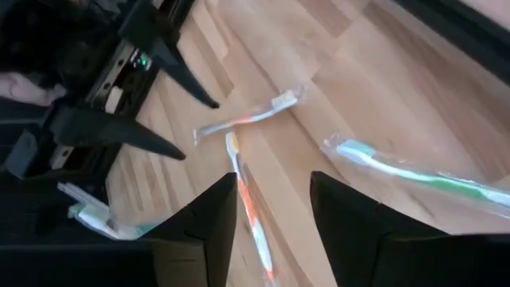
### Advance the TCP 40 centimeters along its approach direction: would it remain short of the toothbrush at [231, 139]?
Nope

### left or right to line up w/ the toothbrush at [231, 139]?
left

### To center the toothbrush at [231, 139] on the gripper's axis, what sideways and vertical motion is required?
Left 4.0 centimeters and down 6.3 centimeters

